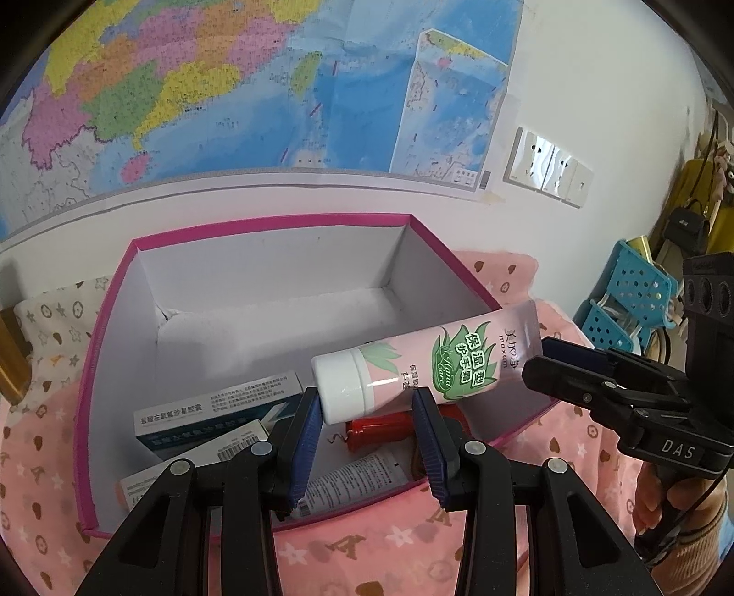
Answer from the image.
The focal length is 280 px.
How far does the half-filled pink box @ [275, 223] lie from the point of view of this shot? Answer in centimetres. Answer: 23.9cm.
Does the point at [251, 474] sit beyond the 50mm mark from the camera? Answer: Yes.
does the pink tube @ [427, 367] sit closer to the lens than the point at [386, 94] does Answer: Yes.
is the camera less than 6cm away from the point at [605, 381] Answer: No.
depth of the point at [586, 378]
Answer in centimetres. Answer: 9.9cm.
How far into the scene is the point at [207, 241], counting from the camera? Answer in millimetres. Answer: 222mm.
